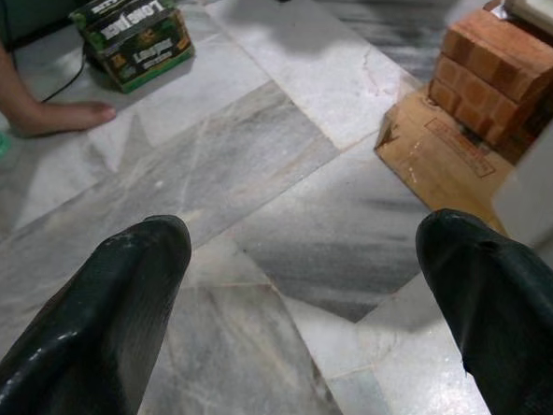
Q1. How far away from the viewer does pixel (474, 52) sit?
(A) 422 mm
(B) 733 mm
A1. (B) 733 mm

Q2. Which is farther from the spot the photo was taken from, pixel (51, 185) or pixel (223, 278)?
(A) pixel (51, 185)
(B) pixel (223, 278)
A2. (A) pixel (51, 185)

Q3. What is the Euclidean distance between pixel (138, 114) and pixel (314, 152)?
(A) 717 mm
(B) 488 mm
A3. (B) 488 mm

Q4. Is pixel (314, 152) or is pixel (444, 18) the farther one from the camera?
(A) pixel (314, 152)
(B) pixel (444, 18)
A4. (B) pixel (444, 18)

Q5. Is the camera more than 400 mm away from pixel (258, 207)?
(A) Yes
(B) No
A5. (A) Yes

Q6. What's the depth to pixel (138, 114)?
(A) 2438 mm
(B) 1575 mm
(C) 1017 mm
A6. (C) 1017 mm

